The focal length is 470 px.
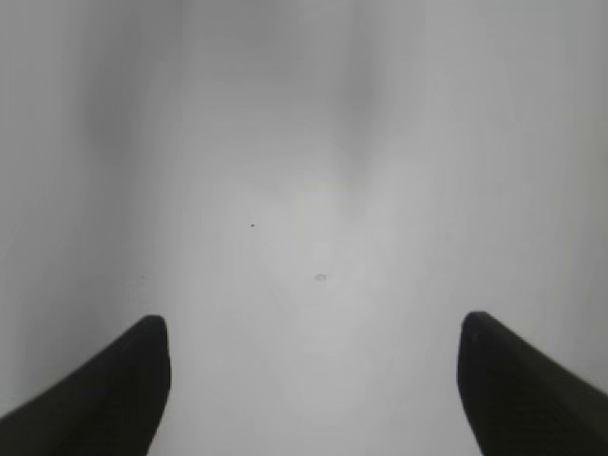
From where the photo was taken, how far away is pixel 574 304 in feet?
0.94

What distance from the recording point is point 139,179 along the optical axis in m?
0.26

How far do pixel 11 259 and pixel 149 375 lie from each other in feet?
0.71

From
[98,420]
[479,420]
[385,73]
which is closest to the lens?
[98,420]

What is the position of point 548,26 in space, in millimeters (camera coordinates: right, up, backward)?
(125, 95, -241)

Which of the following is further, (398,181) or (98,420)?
(398,181)

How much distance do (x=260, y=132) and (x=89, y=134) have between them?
0.299 ft

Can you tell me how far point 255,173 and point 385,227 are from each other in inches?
3.17

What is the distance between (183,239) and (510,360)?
8.25 inches

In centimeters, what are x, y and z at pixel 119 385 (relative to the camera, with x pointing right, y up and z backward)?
(-3.4, -3.2, -8.7)

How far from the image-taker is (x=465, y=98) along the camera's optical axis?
0.25 metres

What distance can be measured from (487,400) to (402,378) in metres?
0.21

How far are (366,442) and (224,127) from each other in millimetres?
219

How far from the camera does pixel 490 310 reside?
0.930 feet

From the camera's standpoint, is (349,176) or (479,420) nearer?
(479,420)

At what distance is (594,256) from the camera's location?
0.28m

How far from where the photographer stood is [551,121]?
0.25m

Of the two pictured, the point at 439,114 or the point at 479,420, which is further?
the point at 439,114

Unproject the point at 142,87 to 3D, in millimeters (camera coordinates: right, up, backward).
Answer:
(-84, 65, -246)

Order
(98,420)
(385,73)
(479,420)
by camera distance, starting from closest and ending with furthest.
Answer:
(98,420) < (479,420) < (385,73)

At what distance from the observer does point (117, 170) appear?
25.7cm

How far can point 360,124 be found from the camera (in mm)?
253

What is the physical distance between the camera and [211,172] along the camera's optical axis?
0.26 metres
